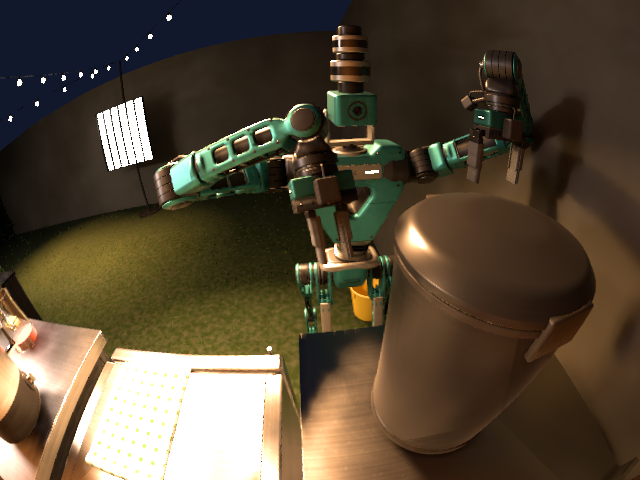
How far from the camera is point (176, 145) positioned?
12.845 ft

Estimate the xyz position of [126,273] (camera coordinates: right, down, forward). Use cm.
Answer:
(-218.3, 37.8, 239.4)

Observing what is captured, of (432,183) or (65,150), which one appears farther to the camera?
(65,150)

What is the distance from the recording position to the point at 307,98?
3755 millimetres

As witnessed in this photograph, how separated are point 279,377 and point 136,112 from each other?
428.8cm

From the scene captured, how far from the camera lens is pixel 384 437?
365mm

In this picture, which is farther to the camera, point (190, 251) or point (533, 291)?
point (190, 251)

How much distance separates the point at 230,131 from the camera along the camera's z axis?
3.915m

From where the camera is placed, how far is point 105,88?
10.280 feet

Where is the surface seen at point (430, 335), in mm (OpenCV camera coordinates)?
(102, 88, 217)

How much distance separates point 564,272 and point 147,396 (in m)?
0.788

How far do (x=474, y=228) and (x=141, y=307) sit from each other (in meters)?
2.524

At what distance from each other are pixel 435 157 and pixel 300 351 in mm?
620

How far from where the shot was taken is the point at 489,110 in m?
0.334

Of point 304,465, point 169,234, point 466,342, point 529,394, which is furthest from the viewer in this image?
point 169,234

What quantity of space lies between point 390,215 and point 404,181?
134.2 centimetres

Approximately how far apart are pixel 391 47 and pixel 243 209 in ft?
9.535

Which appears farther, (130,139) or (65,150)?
(65,150)

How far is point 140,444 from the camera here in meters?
0.353

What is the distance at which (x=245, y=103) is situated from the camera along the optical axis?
12.169 ft

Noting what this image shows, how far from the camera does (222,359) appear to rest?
23.36 inches

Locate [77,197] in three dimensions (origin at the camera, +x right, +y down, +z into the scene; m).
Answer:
(-5.457, -0.956, 4.080)

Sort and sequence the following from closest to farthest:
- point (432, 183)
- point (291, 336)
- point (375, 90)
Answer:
point (432, 183)
point (291, 336)
point (375, 90)
